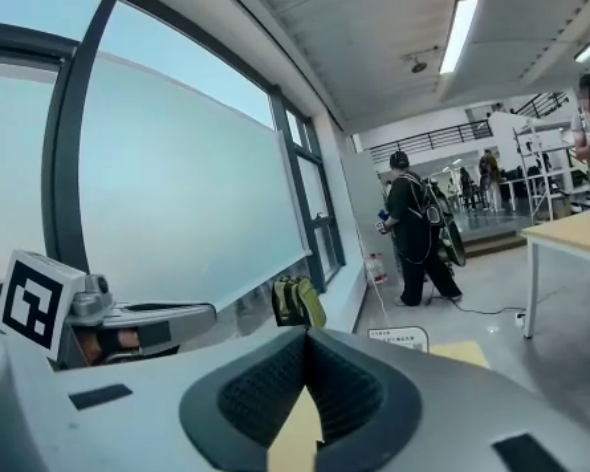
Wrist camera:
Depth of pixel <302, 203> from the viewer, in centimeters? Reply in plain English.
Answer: From the lens, pixel <302, 203> is about 188.1 cm away.
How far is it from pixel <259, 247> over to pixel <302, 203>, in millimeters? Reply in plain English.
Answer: The direct distance between pixel <259, 247> and pixel <302, 203> works out to 762 mm.
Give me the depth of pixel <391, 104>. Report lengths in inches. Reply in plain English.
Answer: Pixel <391, 104> appears at a camera distance of 114.2 in.
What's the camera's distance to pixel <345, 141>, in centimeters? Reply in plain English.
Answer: In this image, the depth of pixel <345, 141> is roughly 340.3 cm.
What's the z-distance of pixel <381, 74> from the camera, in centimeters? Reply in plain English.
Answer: The camera is separated from pixel <381, 74> by 212.5 cm.
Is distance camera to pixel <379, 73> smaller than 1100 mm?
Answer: no
